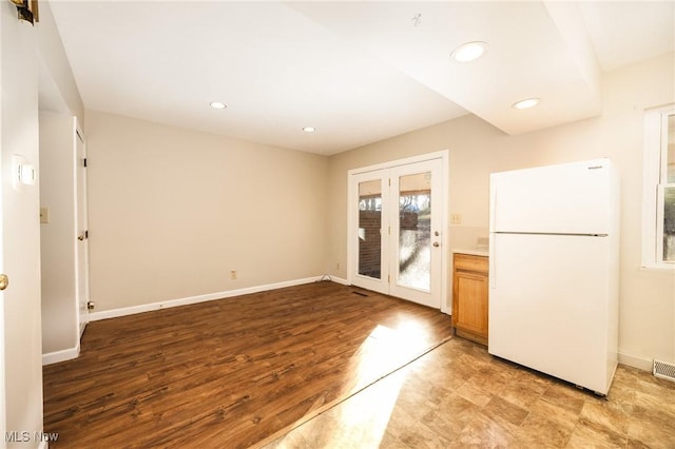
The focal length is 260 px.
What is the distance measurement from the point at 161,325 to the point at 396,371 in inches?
103

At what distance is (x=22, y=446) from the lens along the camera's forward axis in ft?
3.61

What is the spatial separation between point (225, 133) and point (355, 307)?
10.4ft

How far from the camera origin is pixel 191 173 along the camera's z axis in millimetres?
3787

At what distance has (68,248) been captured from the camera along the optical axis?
90.1 inches

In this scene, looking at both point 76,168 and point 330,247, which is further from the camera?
point 330,247

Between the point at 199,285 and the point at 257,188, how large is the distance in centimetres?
173

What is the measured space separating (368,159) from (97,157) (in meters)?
3.67

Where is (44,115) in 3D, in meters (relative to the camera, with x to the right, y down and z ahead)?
(-2.36, -0.88, 2.13)

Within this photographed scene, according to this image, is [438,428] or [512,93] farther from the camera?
[512,93]

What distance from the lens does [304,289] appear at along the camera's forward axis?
459cm

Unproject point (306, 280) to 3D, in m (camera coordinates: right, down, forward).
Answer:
(-0.59, 1.07, 5.04)

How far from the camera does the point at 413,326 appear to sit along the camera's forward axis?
3.01m

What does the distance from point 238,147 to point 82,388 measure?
11.0ft

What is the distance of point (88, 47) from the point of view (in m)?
2.00

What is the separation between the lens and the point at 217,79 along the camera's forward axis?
2.44 m

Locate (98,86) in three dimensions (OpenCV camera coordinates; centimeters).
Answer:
(-233, -134, 258)

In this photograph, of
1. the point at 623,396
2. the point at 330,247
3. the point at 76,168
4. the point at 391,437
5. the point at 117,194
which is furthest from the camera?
the point at 330,247

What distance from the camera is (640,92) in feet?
7.02

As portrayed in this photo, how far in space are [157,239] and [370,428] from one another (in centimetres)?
344

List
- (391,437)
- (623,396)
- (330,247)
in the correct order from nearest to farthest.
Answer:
(391,437)
(623,396)
(330,247)

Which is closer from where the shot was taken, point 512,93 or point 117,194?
point 512,93

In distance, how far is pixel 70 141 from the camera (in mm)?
2256
